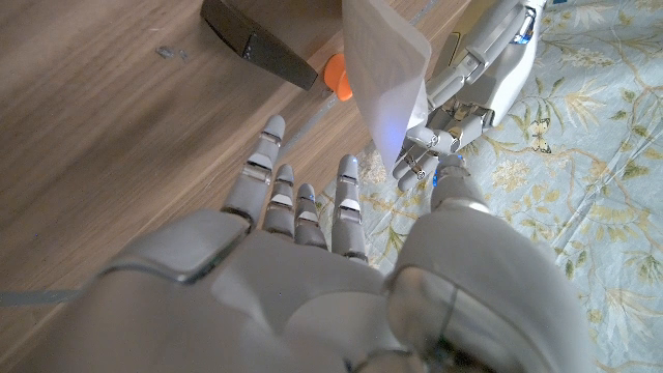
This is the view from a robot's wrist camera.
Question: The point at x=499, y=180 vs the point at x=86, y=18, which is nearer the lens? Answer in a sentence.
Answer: Checking the point at x=499, y=180 against the point at x=86, y=18, the one with less depth is the point at x=86, y=18.

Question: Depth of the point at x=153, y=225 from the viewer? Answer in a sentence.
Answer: From the look of it, the point at x=153, y=225 is 30.0cm from the camera.

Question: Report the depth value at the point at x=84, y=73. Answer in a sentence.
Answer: Relative to the camera, the point at x=84, y=73 sits at a depth of 17.0cm.

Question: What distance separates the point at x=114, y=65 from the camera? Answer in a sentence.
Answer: The point at x=114, y=65 appears at a camera distance of 17.9cm.

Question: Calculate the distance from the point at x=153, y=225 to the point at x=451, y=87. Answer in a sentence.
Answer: The point at x=451, y=87 lies at a distance from the point at x=153, y=225 of about 36.8cm.

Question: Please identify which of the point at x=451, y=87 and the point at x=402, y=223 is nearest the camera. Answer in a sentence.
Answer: Out of the point at x=451, y=87 and the point at x=402, y=223, closest to the camera is the point at x=451, y=87.

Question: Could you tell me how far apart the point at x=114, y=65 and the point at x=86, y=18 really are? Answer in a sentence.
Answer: In the real scene, the point at x=114, y=65 and the point at x=86, y=18 are separated by 3.0cm, point to point.

